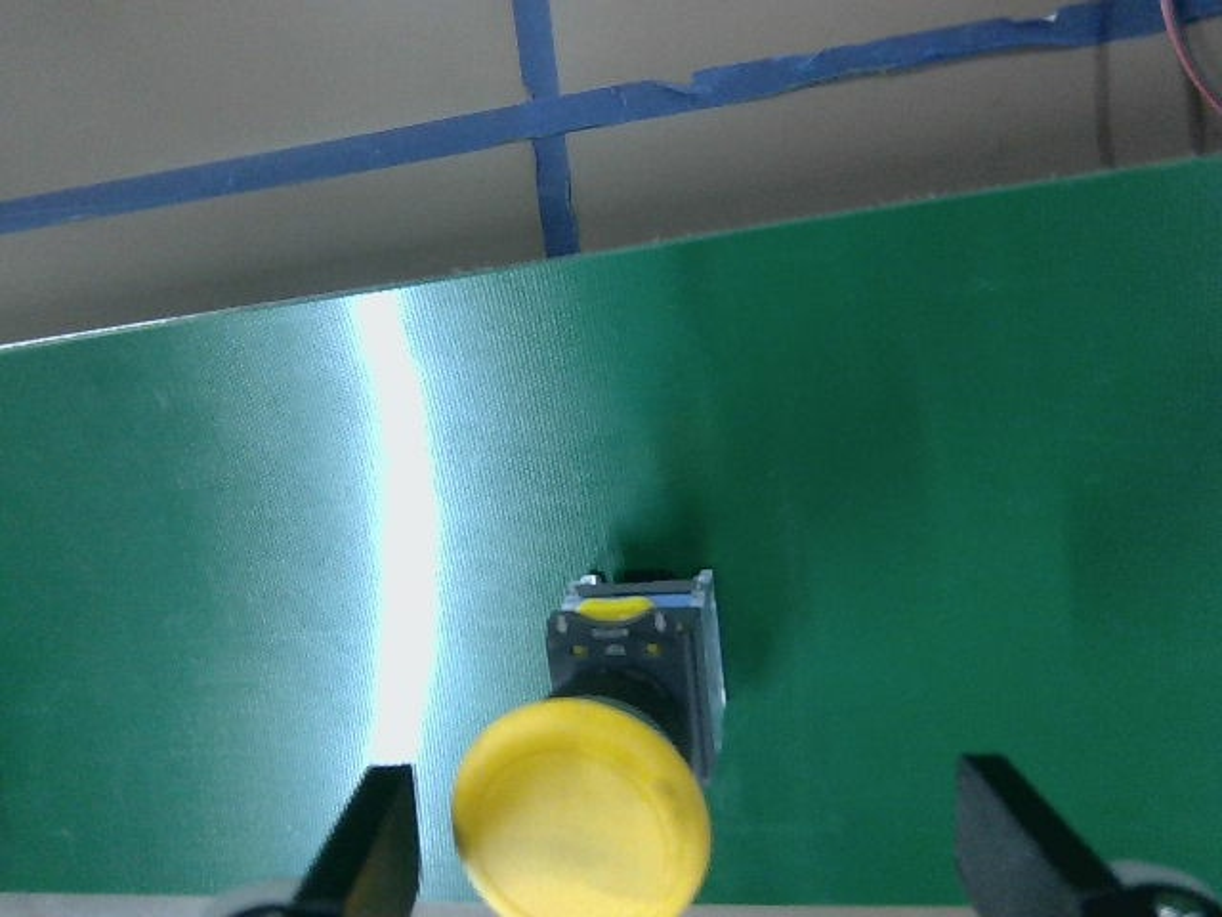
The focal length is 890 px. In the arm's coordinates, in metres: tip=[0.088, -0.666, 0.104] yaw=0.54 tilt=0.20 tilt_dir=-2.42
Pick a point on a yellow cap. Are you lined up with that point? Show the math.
Yellow cap: at (583, 812)
Spot straight below the gripper: (680, 778)
Gap right in the picture: about -0.011 m
Gap up in the picture: about 0.007 m (as if seen from straight overhead; perspective puts the point's pixel below the landing spot)
Picture right, in the arm's axes = (cos(yaw), sin(yaw)) = (cos(0.54), sin(0.54)) = (0.858, 0.514)
Picture up, in the arm's axes = (-sin(yaw), cos(yaw)) = (-0.514, 0.858)
Move = gap right * picture right + gap up * picture up = -0.011 * (0.858, 0.514) + 0.007 * (-0.514, 0.858) = (-0.013, 0.000) m
New position = tip + move = (0.088, -0.666) + (-0.013, 0.000) = (0.075, -0.666) m
Length of the move = sqrt((-0.013)^2 + 0.000^2) = 0.013 m
Lined up (within 0.02 m)? 0.013 < 0.02, so yes
